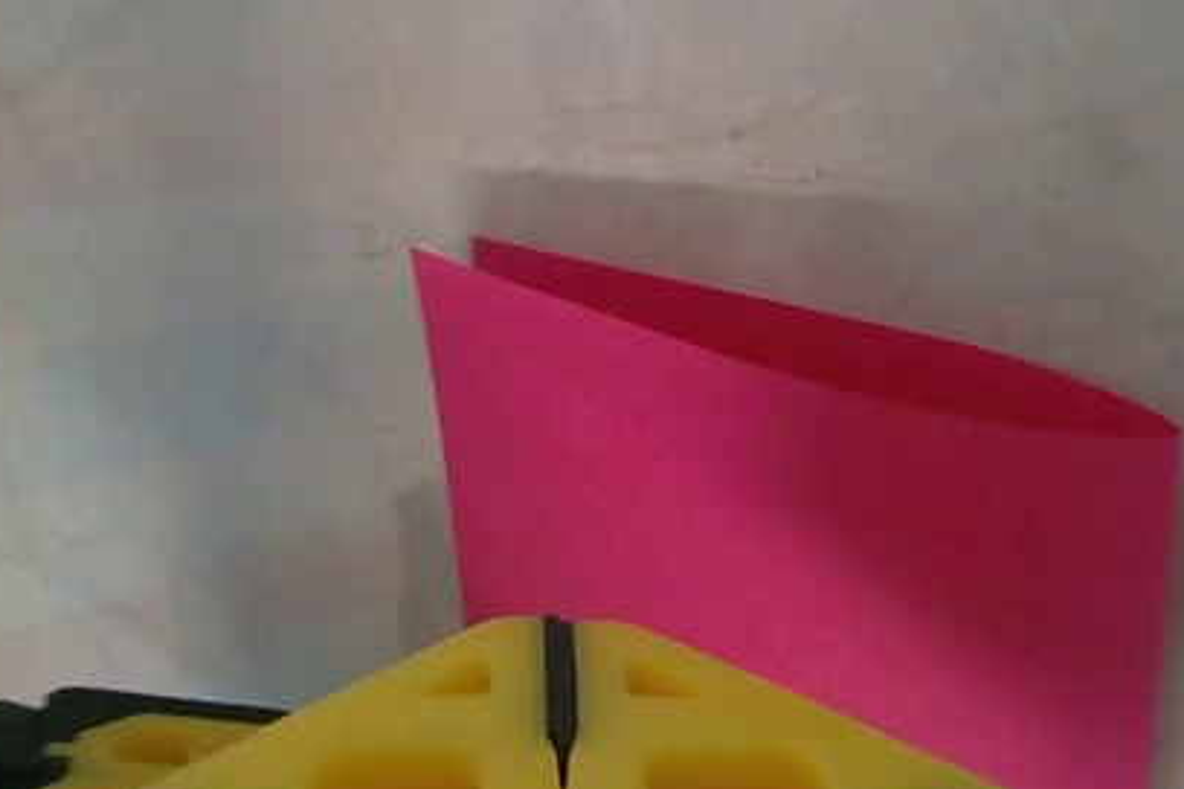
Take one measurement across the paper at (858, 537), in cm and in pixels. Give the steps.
Actual span ≈ 9.8 cm
Edges: (427, 333), (1159, 680)
Span in the image = √((1159 − 427)² + (680 − 333)²) = 810 px
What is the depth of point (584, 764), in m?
0.07
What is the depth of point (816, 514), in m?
0.12
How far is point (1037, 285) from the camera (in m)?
0.10
